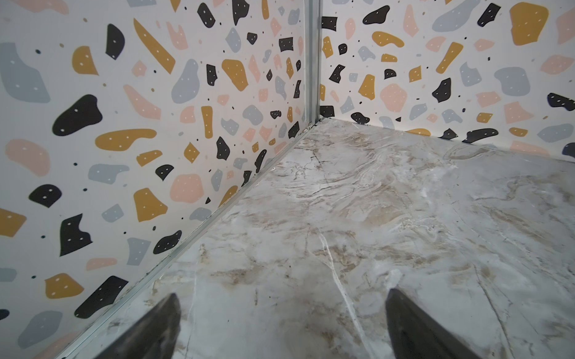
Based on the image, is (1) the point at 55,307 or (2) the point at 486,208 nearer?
(1) the point at 55,307

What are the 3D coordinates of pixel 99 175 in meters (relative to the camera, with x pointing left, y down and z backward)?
(0.225, -0.004, -0.242)

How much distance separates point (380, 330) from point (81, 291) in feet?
1.167

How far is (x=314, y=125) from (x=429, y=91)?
10.41 inches

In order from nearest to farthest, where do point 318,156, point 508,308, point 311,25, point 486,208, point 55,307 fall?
point 508,308, point 55,307, point 486,208, point 318,156, point 311,25

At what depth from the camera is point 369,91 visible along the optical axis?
52.2 centimetres

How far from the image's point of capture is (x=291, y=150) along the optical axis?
0.468m

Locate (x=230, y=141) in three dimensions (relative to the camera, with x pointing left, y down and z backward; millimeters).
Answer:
(110, -68, -401)

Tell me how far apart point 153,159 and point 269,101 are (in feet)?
0.874

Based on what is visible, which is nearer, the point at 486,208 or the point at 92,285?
the point at 92,285

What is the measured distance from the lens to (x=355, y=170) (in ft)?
1.296

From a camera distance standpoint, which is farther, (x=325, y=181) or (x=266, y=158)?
(x=266, y=158)

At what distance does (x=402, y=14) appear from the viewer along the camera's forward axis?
16.66 inches

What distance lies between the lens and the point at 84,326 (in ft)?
0.851

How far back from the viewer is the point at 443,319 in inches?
8.14

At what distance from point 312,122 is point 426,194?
14.33 inches

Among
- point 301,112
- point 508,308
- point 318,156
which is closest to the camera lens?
point 508,308

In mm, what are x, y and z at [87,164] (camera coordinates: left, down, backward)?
(229, -16, -231)

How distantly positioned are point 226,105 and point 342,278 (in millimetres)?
318

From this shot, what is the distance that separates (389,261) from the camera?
0.256 metres

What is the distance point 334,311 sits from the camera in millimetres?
218

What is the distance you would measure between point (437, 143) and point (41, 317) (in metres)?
0.667

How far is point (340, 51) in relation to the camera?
51.2 cm
